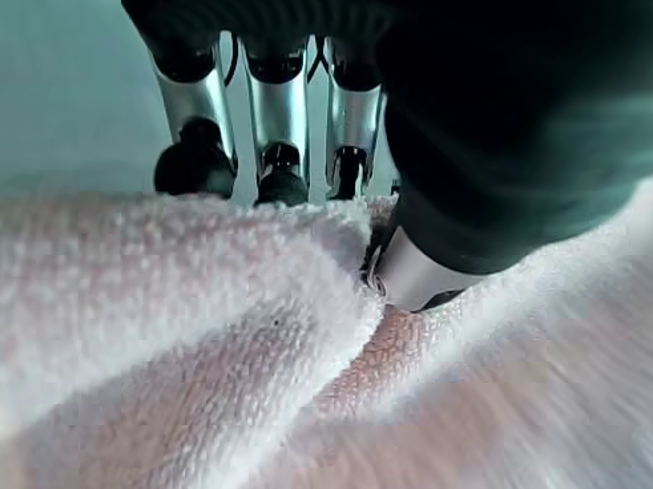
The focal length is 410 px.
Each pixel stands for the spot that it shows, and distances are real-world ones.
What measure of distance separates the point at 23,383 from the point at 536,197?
130mm

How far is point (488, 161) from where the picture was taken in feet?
0.188

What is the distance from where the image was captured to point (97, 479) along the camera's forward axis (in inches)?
4.69

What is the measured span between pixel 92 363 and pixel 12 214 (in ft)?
0.144

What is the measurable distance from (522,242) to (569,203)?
1.4 cm

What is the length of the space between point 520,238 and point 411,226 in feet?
0.072

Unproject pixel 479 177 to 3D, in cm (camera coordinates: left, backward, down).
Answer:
(-2.2, -6.1, -1.0)

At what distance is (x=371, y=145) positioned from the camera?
0.142 meters

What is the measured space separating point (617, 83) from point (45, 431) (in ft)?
0.490

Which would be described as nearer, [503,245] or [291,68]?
[503,245]

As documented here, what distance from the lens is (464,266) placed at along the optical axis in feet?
0.283

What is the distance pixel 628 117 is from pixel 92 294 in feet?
0.386

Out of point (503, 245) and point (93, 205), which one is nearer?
point (503, 245)

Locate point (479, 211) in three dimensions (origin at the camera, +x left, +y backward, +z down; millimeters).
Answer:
(-25, -67, -5)

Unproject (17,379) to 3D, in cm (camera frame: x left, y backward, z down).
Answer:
(8.1, -11.2, 3.6)

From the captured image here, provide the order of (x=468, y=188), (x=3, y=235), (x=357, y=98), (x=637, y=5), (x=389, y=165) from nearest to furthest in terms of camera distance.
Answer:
(x=637, y=5)
(x=468, y=188)
(x=3, y=235)
(x=357, y=98)
(x=389, y=165)

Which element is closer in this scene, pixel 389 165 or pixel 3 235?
pixel 3 235

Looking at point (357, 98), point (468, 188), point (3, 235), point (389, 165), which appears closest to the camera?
point (468, 188)

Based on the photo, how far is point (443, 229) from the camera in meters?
0.076

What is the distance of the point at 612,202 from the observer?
60 millimetres

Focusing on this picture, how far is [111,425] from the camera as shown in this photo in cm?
12.0

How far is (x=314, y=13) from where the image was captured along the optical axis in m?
0.070

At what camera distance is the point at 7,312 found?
4.22 inches
